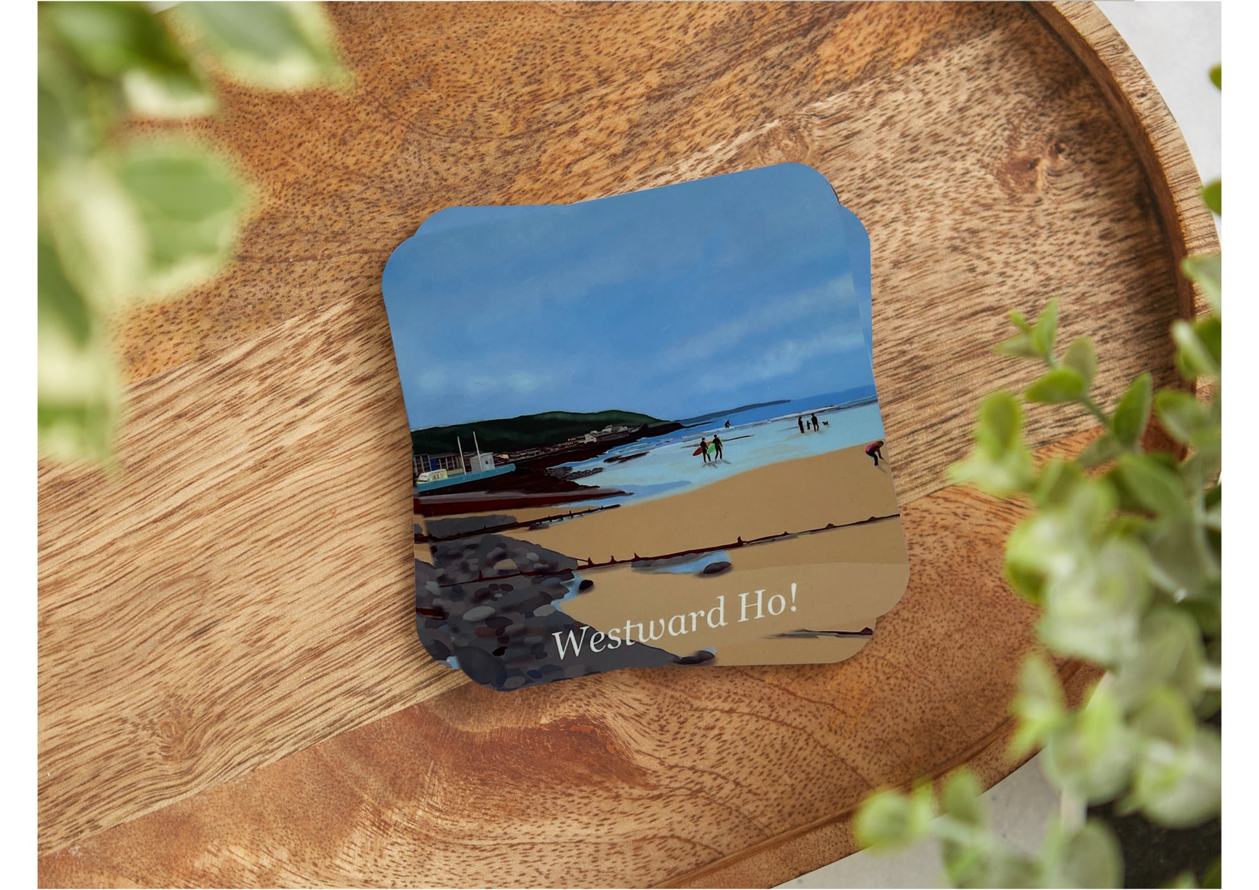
* **the square coaster located at x=645, y=429 camera depth:** 178 mm
* **viewer distance to pixel x=471, y=515:** 178 mm
* **measured depth of pixel x=1144, y=260:** 183 mm
* **3D distance between the square coaster located at x=645, y=429 and pixel x=1144, y=260:** 110 mm
* **pixel x=893, y=500 observed depth:** 179 mm
* **distance from camera to pixel x=936, y=599:** 181 mm
* **direct distance pixel x=893, y=500–pixel x=471, y=515:** 86 mm
